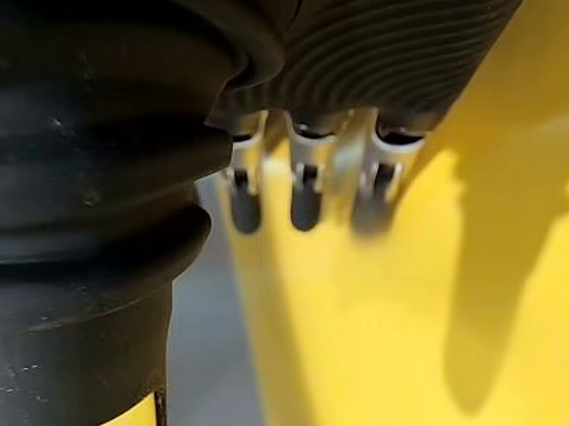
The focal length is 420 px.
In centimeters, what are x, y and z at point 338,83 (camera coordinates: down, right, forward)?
(-2.9, 1.2, 10.0)

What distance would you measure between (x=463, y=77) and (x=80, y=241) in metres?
0.09

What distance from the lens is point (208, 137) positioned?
66 mm

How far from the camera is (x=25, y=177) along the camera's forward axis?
4.7 centimetres

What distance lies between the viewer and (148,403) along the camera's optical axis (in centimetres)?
7.7

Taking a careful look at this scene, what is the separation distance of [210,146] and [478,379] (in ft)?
0.51

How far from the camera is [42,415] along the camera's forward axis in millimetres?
64

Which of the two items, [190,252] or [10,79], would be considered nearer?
[10,79]

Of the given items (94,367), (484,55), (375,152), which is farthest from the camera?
(375,152)

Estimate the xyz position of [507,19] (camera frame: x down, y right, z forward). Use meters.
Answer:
(-0.038, 0.044, 0.093)

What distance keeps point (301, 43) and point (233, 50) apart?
0.03 meters

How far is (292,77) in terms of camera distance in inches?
3.85

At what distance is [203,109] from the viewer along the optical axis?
0.07 m

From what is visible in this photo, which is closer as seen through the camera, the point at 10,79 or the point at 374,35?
the point at 10,79

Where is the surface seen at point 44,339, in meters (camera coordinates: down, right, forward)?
(0.019, -0.036, 0.059)

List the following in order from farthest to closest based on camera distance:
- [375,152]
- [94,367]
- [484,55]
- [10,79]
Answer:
[375,152] → [484,55] → [94,367] → [10,79]

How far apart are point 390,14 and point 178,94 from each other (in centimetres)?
4.4

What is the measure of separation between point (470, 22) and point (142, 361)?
0.09 meters

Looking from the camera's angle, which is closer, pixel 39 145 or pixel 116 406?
pixel 39 145

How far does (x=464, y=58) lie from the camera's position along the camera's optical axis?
9.7 centimetres

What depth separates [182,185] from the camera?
0.06 meters

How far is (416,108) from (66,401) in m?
0.10

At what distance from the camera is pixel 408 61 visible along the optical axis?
95 millimetres
